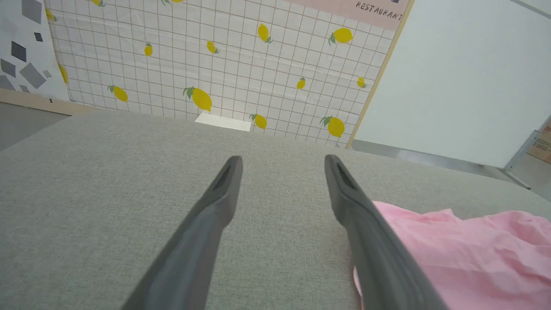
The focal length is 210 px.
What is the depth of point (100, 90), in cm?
87.3
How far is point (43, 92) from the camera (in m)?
0.874
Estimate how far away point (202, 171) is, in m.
0.289
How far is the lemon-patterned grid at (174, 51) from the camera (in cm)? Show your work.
Actual span: about 124.7 cm
Opposite edges: (51, 31), (372, 83)
Apparent span = sqrt((372 - 51)^2 + (83 - 31)^2) = 325 px
Distance = focal length * actual span / apparent span = 210 * 124.7 / 325 = 80.6 cm
